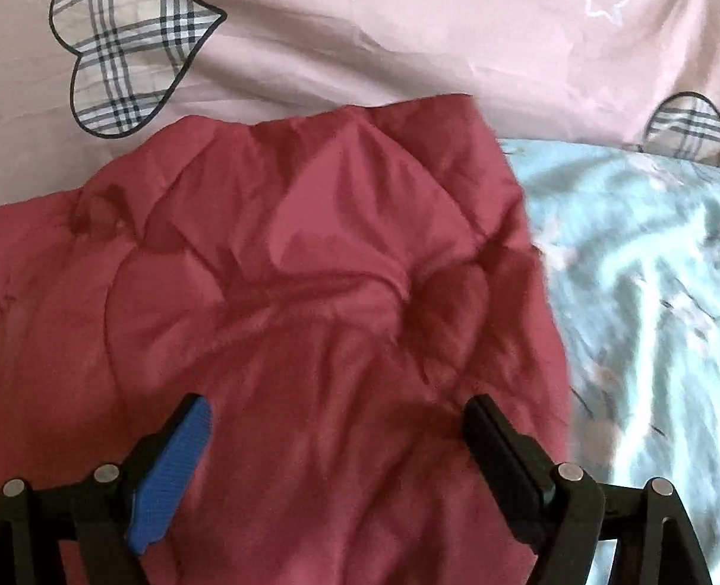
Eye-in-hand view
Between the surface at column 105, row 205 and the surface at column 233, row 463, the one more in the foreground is the surface at column 233, row 463.
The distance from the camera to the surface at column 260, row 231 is 16.1 cm.
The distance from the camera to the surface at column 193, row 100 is 28.3 cm.
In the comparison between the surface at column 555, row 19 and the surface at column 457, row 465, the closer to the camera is the surface at column 457, row 465.
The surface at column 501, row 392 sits 12.7 cm from the camera.
